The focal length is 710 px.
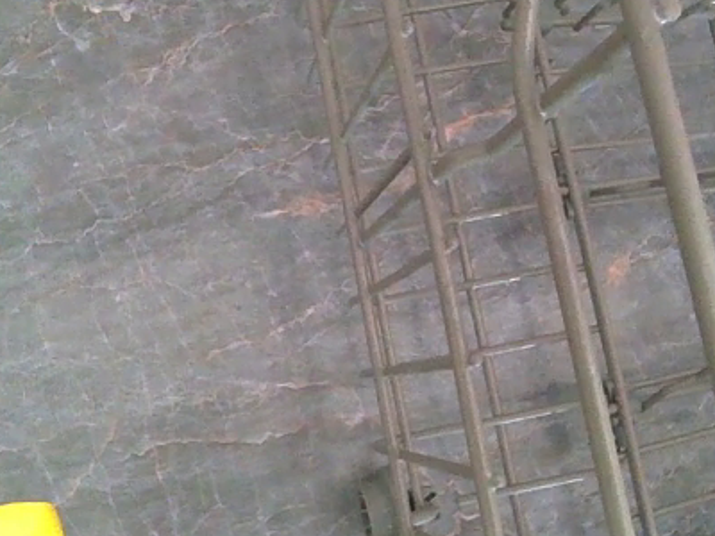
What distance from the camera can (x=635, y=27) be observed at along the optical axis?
10.3cm

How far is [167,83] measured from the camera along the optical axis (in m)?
0.333

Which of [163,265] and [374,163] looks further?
[374,163]

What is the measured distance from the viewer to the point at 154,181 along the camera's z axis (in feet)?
1.060

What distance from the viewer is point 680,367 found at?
361mm

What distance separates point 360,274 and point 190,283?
0.249 ft

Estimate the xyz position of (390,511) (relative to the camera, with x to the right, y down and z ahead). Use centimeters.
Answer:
(1.5, 10.8, 30.9)

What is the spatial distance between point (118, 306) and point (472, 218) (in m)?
0.171

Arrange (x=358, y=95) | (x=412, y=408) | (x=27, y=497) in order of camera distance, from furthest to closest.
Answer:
1. (x=358, y=95)
2. (x=412, y=408)
3. (x=27, y=497)

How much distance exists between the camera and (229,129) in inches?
13.19

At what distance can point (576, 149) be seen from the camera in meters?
0.373

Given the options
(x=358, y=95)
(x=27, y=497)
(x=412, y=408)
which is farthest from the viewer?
(x=358, y=95)

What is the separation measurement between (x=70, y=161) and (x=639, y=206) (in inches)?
11.26

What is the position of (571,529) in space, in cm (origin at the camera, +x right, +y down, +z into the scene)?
(10.3, 12.7, 33.1)

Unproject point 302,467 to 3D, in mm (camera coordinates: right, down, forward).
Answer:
(-24, 88, 312)

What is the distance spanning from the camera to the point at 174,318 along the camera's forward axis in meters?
0.313

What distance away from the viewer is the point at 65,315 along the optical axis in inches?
11.98

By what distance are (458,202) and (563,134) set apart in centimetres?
7.4

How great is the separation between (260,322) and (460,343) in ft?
0.519

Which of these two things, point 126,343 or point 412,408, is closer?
point 126,343

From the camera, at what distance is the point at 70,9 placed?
1.084 feet

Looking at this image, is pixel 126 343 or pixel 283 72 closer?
pixel 126 343
